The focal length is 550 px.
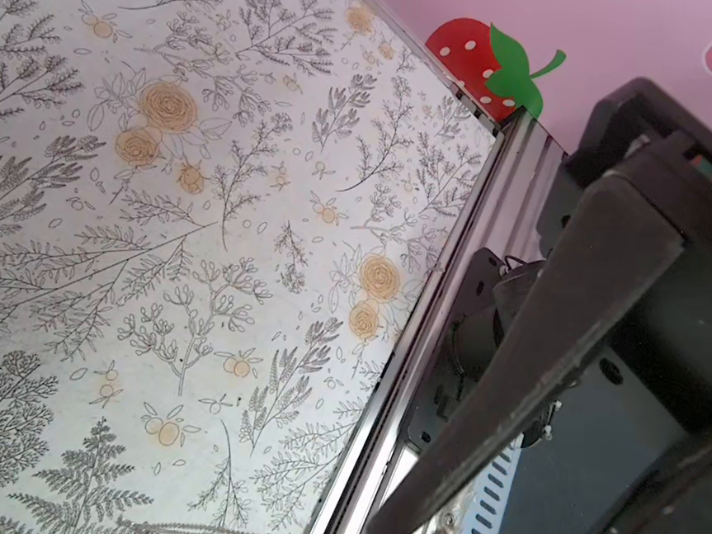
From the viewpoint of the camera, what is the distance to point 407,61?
1.905 ft

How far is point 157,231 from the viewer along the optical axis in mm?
410

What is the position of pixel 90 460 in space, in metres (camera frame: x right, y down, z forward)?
(-0.146, 0.102, 0.355)

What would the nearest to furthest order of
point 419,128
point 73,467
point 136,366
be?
point 73,467
point 136,366
point 419,128

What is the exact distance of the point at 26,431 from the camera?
34.7cm

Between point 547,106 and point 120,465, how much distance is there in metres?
0.536

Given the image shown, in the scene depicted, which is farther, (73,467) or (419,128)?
(419,128)

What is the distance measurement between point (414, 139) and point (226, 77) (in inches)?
7.11

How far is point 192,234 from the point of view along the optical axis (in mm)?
420

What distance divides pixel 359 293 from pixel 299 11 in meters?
0.259

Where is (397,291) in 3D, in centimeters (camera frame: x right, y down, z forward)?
(3.9, 2.0, 48.3)

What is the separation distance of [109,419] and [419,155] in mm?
331

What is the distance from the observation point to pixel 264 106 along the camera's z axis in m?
0.480

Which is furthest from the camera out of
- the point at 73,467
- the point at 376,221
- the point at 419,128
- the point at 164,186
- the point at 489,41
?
the point at 489,41

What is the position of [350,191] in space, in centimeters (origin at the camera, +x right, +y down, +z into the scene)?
(-0.1, -6.3, 49.3)

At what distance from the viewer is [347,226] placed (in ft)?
1.577

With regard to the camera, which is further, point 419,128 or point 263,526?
point 419,128

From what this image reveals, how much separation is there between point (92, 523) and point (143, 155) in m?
0.220

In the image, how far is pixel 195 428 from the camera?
0.383 m

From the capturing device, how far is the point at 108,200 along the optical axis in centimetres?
40.2

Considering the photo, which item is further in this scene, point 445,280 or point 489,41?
point 489,41

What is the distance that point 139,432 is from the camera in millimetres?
370

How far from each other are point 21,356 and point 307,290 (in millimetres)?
177
